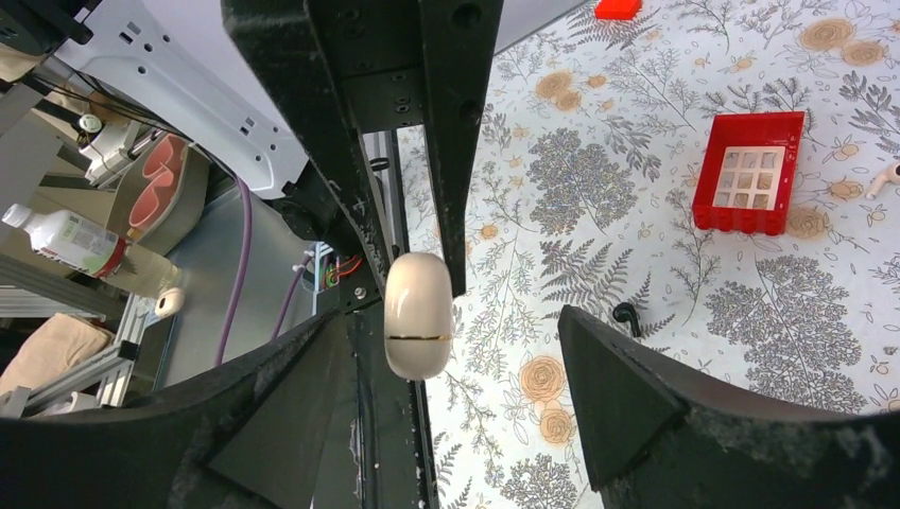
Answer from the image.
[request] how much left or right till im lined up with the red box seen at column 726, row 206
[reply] I'd say 21.1 cm to the right.
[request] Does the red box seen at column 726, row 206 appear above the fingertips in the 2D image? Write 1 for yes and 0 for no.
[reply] 1.
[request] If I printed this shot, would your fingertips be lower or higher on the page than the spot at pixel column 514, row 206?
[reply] The fingertips are lower in the shot.
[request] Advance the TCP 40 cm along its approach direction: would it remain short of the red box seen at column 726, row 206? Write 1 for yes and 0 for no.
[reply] 0
